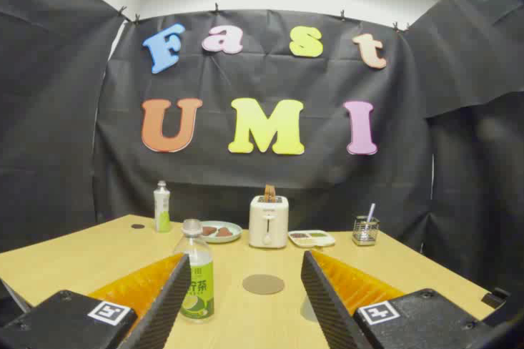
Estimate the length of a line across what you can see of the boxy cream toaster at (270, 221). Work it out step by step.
Physical span ≈ 11.8 cm
Edge pixels: (249, 221), (287, 222)
Span in the image = √((287 − 249)² + (222 − 221)²) = 38 px
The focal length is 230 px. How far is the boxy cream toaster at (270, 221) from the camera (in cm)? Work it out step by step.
Distance from the camera = focal length × physical span / span in the image = 230 × 11.8 / 38 = 71.4 cm
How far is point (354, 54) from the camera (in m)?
1.03
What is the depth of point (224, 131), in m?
1.03
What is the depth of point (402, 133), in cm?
96.6
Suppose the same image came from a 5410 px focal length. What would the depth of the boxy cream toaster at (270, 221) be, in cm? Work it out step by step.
Distance from the camera = focal length × physical span / span in the image = 5410 × 11.8 / 38 = 1679.9 cm
